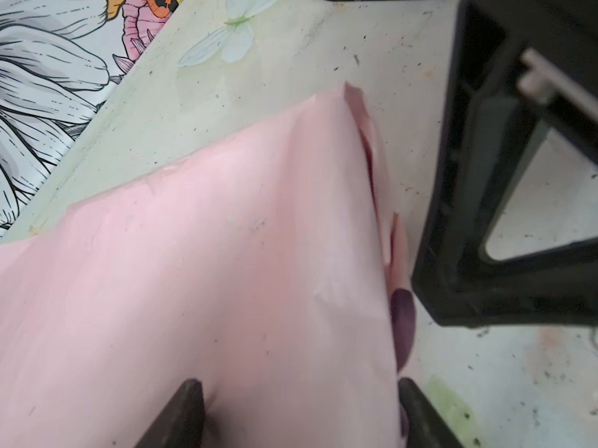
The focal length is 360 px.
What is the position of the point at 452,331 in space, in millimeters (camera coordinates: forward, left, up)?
(145, -61, -39)

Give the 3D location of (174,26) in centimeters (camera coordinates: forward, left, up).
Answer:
(36.3, 13.1, 19.4)

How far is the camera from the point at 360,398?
3.06 inches

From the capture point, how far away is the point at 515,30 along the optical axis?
0.056 m

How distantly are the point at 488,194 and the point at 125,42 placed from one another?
1.426ft

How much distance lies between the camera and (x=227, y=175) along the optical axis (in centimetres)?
12.5

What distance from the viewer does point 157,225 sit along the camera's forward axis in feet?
0.428

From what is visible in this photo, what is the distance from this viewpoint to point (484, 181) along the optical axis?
0.279 feet

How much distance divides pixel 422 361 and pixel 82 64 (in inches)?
16.45

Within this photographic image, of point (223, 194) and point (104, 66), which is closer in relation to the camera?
point (223, 194)

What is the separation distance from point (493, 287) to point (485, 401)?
0.067 meters

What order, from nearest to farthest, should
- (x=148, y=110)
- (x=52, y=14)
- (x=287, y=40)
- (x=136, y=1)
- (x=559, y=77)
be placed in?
(x=559, y=77) < (x=287, y=40) < (x=148, y=110) < (x=52, y=14) < (x=136, y=1)

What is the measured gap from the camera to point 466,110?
0.238 ft

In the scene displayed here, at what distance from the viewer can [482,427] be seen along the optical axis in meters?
0.130

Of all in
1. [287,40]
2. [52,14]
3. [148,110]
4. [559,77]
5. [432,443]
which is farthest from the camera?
[52,14]

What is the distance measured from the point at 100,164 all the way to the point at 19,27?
0.149 meters

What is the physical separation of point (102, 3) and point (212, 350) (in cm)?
40.5

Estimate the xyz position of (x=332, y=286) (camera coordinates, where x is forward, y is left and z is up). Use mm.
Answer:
(88, -8, -14)

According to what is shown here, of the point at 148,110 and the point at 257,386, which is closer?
the point at 257,386

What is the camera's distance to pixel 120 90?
1.180 feet

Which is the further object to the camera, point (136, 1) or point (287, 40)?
point (136, 1)

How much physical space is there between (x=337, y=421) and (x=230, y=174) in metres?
0.079

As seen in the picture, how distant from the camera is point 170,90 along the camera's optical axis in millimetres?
315
